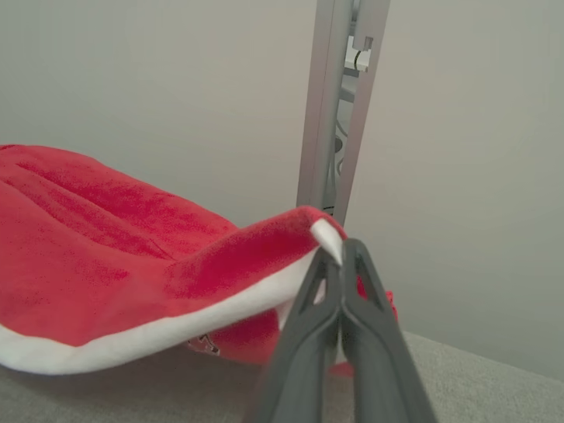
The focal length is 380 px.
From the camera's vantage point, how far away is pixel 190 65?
496mm

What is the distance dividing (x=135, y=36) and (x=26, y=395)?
0.452 metres

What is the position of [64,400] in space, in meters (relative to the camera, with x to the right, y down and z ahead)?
(-0.098, 0.086, 0.183)

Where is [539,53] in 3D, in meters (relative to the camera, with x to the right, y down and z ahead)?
(0.236, -0.147, 0.323)

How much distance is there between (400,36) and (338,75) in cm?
7.7

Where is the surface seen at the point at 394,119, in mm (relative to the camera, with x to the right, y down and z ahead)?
(125, -103, 416)

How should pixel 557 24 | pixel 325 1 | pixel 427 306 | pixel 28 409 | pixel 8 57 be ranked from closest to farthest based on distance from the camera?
pixel 28 409
pixel 557 24
pixel 325 1
pixel 427 306
pixel 8 57

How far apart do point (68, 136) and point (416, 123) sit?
21.19 inches

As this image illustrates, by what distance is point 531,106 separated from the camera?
34.4 cm

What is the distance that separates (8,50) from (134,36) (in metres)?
0.250

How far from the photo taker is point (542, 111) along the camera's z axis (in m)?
0.340

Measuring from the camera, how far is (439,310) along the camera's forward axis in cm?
49.2

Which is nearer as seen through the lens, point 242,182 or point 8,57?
point 242,182

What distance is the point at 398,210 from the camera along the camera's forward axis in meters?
0.460

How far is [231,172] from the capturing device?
53.9cm

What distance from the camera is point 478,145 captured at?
15.08 inches

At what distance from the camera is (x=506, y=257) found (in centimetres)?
41.6

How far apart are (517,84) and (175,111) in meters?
0.414

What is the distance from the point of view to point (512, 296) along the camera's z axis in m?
0.433

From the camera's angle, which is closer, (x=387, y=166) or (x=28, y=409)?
(x=28, y=409)

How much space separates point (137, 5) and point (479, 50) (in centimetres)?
40.1

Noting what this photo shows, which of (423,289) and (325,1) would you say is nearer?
(325,1)

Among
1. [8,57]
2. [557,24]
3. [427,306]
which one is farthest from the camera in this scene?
[8,57]
